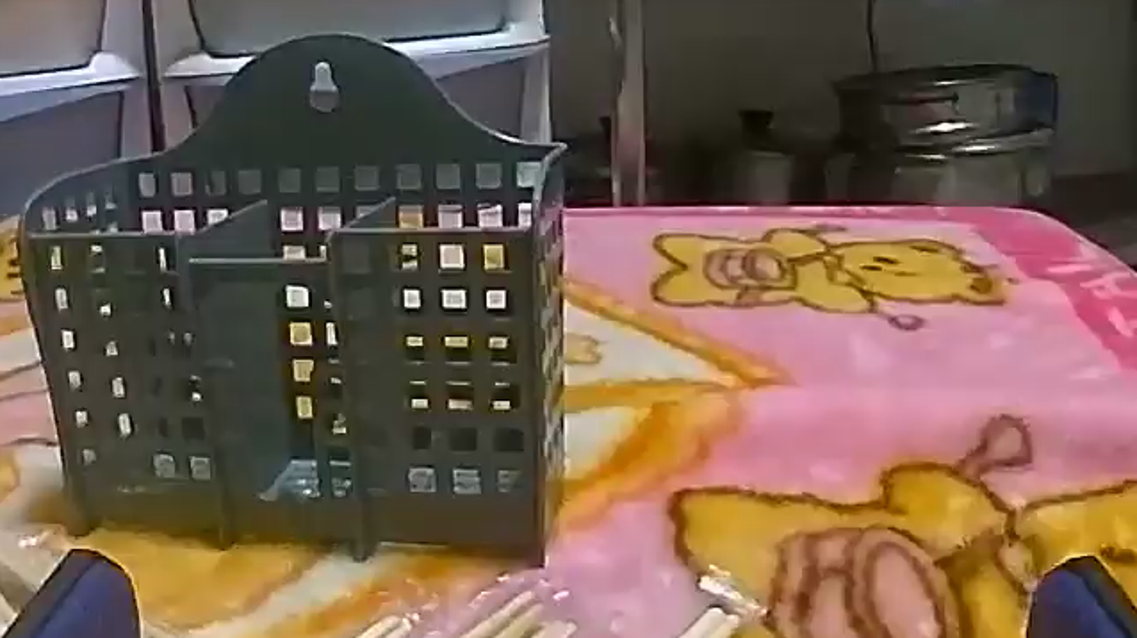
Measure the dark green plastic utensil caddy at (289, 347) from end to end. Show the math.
Physical span ≈ 17.5 cm
Endpoints: (280, 538), (306, 38)
Apparent span = √((306 − 280)² + (538 − 38)²) = 501 px
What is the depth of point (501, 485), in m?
0.333
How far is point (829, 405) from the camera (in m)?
0.419
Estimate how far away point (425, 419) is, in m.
0.329
